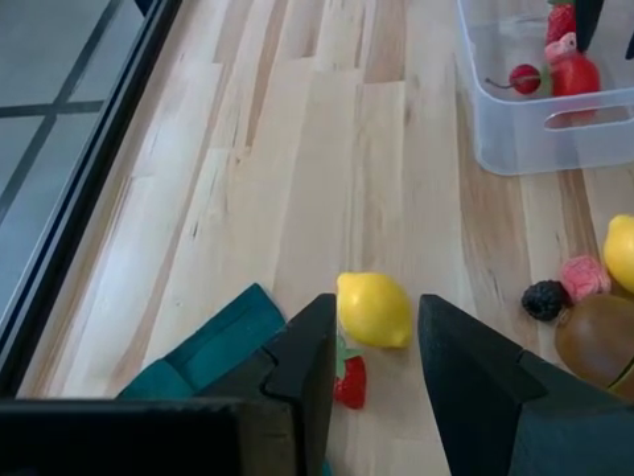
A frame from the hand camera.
the strawberry at column 350, row 381 alignment move from the tool axis (mm) = left 8, then down 112
forward gripper travel left to the lemon at column 374, row 306 (mm) = 135
TCP approach offset of the strawberry at column 350, row 381 (mm) = 118
